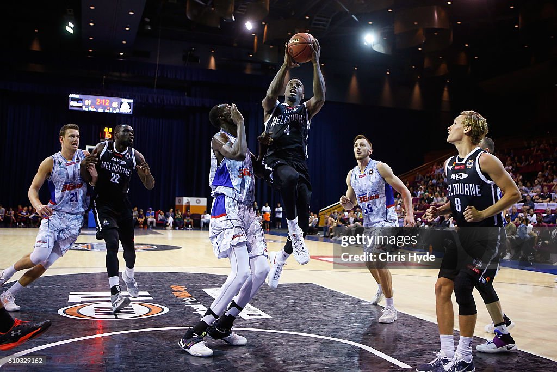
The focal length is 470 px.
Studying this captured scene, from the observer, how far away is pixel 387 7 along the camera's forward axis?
14734 millimetres

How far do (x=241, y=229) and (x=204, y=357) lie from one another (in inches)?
38.4

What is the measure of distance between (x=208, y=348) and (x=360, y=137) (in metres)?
2.92

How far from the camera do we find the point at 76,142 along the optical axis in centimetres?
488

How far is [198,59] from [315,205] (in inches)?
387

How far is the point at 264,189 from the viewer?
2566 centimetres

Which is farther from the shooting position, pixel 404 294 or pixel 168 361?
pixel 404 294

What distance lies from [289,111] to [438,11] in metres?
12.8

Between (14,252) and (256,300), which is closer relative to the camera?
(256,300)

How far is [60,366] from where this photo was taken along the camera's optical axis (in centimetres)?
305

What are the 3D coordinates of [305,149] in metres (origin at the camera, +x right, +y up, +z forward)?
(0.25, 0.34, 4.33)

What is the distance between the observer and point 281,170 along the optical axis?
4066 mm

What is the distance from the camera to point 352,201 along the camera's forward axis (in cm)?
542

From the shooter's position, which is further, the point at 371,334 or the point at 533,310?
the point at 533,310

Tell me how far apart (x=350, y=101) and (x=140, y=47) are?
443 inches

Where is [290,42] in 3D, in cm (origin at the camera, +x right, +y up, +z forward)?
(11, 130, 421)

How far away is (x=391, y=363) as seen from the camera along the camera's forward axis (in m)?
3.36

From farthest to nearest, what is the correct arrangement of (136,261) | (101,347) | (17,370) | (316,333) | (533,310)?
(136,261), (533,310), (316,333), (101,347), (17,370)

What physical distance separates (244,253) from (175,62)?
2136 centimetres

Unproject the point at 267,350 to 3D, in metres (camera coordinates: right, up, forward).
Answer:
(-0.08, -1.27, 3.61)

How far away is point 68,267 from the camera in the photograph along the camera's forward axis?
7844 mm

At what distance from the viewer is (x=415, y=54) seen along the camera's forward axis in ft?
75.2

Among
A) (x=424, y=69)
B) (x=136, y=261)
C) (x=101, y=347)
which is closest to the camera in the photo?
(x=101, y=347)
